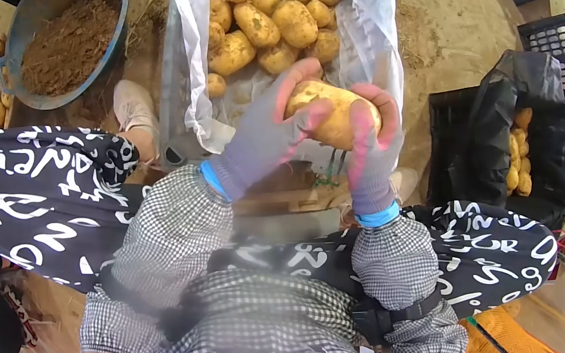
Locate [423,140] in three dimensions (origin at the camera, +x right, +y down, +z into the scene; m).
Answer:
(0.395, -0.094, 0.696)

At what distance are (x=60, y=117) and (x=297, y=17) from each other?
0.680m

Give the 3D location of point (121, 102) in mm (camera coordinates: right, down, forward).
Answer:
(-377, -167, 550)

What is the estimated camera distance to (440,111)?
2.138 feet

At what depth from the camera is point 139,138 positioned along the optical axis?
1.598 ft

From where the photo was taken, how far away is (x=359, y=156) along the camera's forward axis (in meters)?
0.292

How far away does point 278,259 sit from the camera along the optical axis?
0.373 m

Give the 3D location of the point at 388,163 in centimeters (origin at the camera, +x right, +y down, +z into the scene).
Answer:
(12.2, -1.4, 30.3)

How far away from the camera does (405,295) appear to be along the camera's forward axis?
0.293m

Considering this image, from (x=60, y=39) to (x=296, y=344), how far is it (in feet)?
2.629

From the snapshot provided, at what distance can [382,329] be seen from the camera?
12.24 inches

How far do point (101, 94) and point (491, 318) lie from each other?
43.85 inches

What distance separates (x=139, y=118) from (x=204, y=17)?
0.266 meters

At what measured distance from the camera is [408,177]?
0.663m

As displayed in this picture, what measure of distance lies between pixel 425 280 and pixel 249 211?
1.508ft

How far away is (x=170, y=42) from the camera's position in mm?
324

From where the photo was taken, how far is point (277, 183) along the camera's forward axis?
0.645 m
